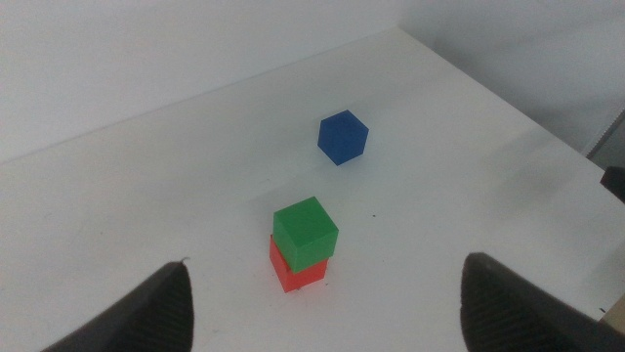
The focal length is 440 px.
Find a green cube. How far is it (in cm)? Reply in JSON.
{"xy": [305, 228], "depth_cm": 44.5}
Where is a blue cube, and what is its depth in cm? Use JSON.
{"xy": [344, 132], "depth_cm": 61.0}
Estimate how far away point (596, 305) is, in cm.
51.5
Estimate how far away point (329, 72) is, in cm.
76.6
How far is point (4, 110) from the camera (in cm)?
55.0
